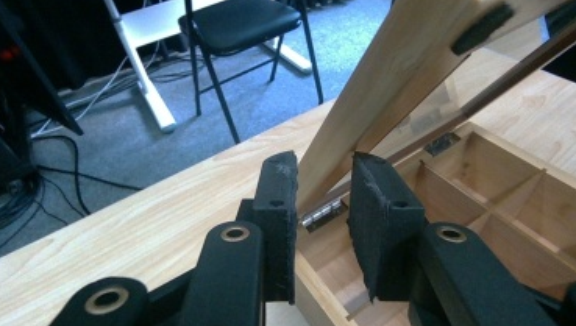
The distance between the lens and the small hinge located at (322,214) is 0.268 m.
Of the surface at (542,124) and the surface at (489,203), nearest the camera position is the surface at (489,203).
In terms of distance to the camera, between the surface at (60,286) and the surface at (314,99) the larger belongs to the surface at (314,99).
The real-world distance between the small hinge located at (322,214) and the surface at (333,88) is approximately 1.437 m.
